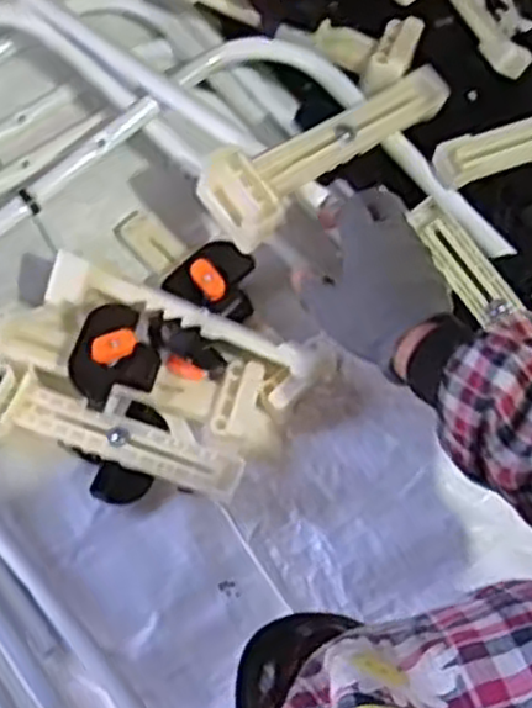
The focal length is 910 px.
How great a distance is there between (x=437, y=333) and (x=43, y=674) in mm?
346

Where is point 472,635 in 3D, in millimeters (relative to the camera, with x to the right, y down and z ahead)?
(65, 88, 281)

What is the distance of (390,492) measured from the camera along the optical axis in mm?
665

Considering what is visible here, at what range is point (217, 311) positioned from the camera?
26.90 inches

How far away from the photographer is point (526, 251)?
2.266 ft

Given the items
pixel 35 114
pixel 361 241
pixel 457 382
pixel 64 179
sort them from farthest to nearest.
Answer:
pixel 35 114 → pixel 64 179 → pixel 361 241 → pixel 457 382

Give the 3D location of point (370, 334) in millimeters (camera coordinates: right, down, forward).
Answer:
(65, -11, 571)

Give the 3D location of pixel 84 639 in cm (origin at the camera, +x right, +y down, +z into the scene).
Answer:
(-12.3, 19.4, 60.7)

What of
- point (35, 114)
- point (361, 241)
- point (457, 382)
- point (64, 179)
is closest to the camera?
point (457, 382)

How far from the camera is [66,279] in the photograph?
651 millimetres

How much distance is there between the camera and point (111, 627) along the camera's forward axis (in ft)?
2.104

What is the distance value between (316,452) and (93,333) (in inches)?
7.31

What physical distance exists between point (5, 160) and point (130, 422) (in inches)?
10.37

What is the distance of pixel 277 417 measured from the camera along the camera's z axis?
2.264 ft

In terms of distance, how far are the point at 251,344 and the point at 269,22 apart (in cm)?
25.4

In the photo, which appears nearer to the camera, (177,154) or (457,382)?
(457,382)

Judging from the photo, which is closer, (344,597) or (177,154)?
(344,597)

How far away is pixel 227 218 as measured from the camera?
2.089 ft

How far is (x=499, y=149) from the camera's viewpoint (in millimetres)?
684

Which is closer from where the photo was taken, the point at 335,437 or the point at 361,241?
the point at 361,241

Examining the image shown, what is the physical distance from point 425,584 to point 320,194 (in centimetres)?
28.7

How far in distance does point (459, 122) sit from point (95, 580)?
1.517 ft

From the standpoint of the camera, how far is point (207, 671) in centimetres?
61.8
